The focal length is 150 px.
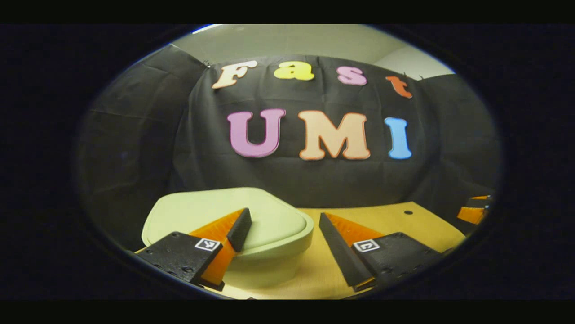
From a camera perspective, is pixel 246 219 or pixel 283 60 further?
pixel 283 60

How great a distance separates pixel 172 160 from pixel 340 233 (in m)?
0.98

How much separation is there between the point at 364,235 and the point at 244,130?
709 mm

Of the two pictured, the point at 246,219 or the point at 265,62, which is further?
the point at 265,62

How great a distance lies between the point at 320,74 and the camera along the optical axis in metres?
0.68

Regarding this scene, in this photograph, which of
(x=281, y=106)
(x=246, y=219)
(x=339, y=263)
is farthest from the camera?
(x=281, y=106)

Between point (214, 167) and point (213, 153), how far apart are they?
0.306ft

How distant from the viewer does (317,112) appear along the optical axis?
2.126 ft

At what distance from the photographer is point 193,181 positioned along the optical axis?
0.76 m

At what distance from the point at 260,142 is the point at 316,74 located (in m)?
0.58

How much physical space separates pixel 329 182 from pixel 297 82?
2.125 feet

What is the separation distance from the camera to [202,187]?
78.6 centimetres

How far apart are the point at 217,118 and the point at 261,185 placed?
49.6cm

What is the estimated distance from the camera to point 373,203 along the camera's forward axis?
0.69 meters

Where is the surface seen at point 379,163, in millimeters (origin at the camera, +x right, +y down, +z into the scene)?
(489, 0, 638)

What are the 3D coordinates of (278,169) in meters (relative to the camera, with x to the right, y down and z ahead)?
(-0.046, 0.036, 0.709)

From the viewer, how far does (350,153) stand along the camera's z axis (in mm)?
653

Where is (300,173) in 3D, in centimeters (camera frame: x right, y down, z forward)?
(6.4, 5.3, 70.3)

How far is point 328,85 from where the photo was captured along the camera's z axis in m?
0.67

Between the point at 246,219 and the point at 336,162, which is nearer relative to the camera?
the point at 246,219

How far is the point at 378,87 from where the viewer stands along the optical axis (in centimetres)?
60.3

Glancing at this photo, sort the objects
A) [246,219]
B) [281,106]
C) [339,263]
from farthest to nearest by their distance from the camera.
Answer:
[281,106] > [246,219] > [339,263]

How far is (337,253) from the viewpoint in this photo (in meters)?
0.09
